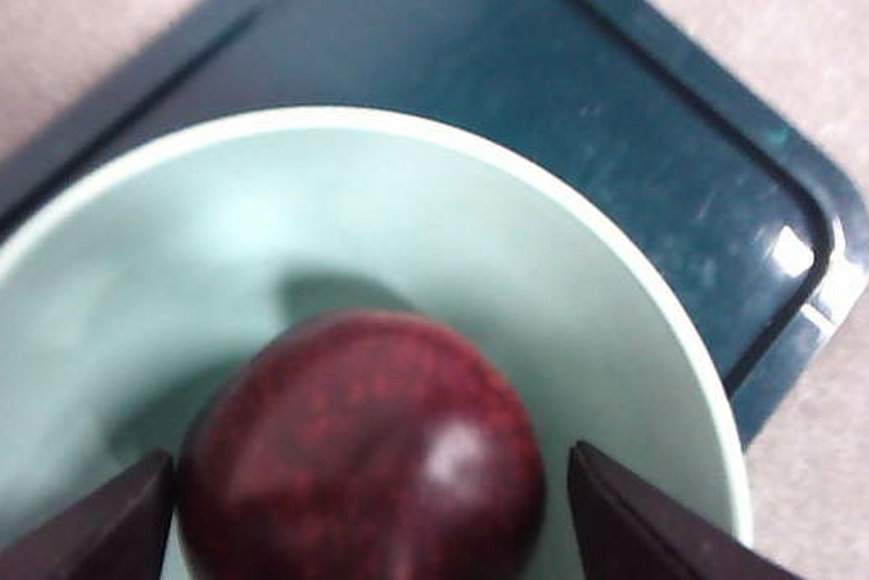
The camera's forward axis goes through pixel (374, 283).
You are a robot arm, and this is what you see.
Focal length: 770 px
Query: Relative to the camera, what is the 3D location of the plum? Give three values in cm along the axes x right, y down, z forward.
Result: (-0.2, 2.7, 9.8)
